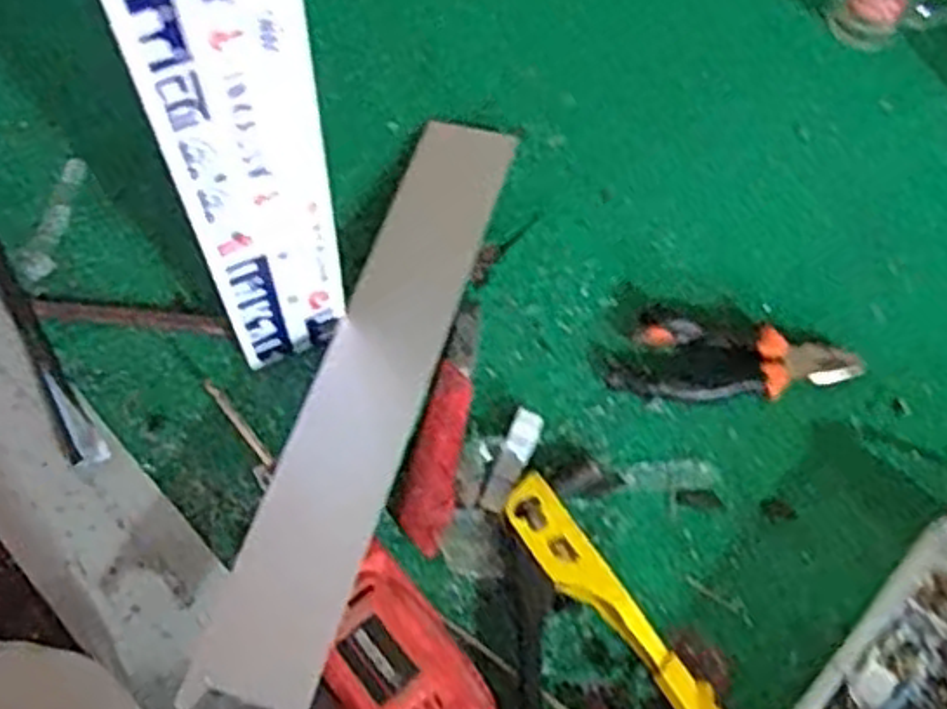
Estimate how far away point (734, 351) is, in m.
0.72
